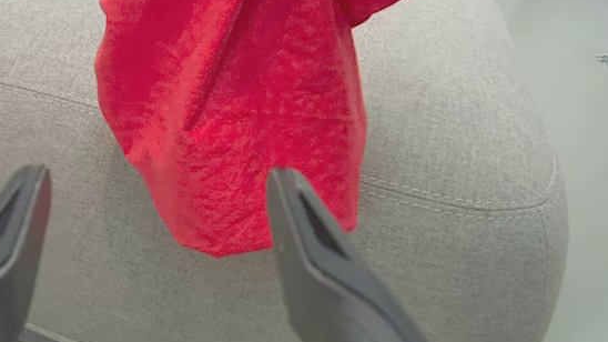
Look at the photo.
How far off is the seat at (x=431, y=107) from whoever took this picture? Measure in meters.
0.383 m
Quick one: depth of pixel (x=591, y=299)? Measure in meters.
0.810 m
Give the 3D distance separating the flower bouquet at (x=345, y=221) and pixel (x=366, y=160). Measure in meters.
flower bouquet not visible
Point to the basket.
basket not found
